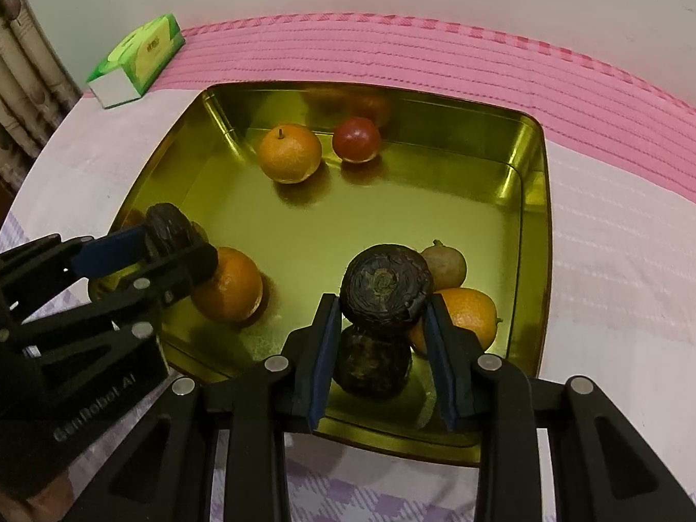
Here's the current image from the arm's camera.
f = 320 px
For the red fruit @ x=356, y=139, the width is 3.2 centimetres.
In terms of distance to the camera, between the gold tray @ x=532, y=192 and the red fruit @ x=356, y=139 the larger belongs to the red fruit.
